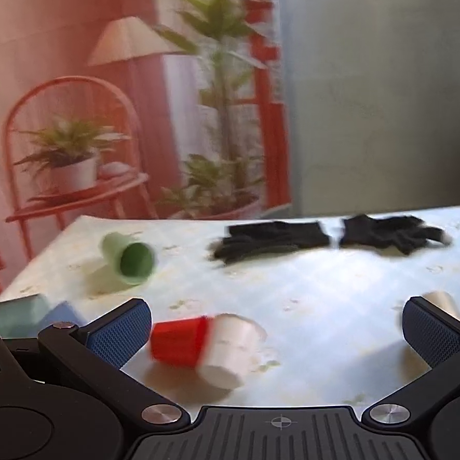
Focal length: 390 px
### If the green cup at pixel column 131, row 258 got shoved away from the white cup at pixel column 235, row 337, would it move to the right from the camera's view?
no

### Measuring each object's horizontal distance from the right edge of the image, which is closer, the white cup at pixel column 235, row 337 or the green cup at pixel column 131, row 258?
the white cup

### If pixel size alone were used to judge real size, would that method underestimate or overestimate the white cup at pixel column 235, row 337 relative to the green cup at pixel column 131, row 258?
overestimate

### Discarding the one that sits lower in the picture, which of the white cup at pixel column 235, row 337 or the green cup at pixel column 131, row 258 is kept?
the green cup

